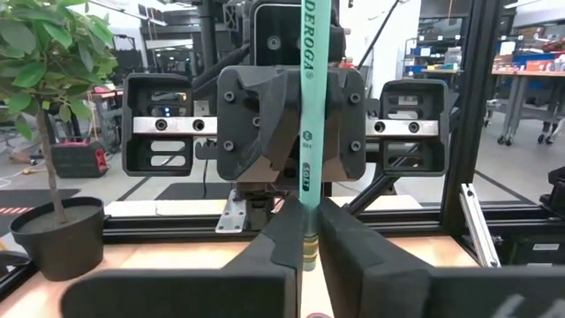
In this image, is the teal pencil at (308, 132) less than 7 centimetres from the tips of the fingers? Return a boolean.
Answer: True
